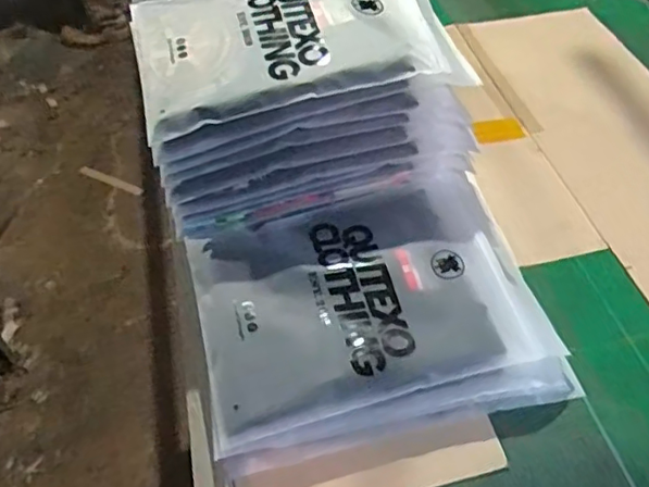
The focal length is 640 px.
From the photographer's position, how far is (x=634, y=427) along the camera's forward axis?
2.106 feet

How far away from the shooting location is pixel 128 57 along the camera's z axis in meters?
2.35

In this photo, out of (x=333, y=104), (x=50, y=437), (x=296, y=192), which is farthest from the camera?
(x=50, y=437)

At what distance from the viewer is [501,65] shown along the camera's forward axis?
1.08 metres

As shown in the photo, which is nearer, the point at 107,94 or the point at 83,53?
the point at 107,94

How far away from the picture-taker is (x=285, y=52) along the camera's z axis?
0.69 metres

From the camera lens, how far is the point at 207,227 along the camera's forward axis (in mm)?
749

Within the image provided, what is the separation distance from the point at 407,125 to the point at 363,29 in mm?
122

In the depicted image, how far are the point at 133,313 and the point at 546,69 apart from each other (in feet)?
4.12

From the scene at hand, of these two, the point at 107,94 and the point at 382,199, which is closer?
the point at 382,199

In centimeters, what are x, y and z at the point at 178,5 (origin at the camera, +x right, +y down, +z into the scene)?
(-17.8, -29.1, 79.0)

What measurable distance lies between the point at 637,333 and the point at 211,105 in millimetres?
526

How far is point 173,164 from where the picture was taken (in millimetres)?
684

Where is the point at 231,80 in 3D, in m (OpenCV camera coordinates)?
(-0.096, -0.168, 0.668)

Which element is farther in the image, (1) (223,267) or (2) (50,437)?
(2) (50,437)

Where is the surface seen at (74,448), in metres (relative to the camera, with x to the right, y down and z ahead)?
(-0.589, 0.484, 1.569)

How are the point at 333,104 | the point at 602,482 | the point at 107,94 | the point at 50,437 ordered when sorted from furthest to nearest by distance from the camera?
the point at 107,94 → the point at 50,437 → the point at 333,104 → the point at 602,482

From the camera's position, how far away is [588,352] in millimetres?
692

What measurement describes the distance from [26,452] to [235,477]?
45.33 inches

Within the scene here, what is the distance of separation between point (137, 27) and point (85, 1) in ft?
5.82

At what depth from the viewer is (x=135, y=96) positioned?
2204mm

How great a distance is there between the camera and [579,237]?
31.60 inches

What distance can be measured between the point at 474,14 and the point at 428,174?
647mm
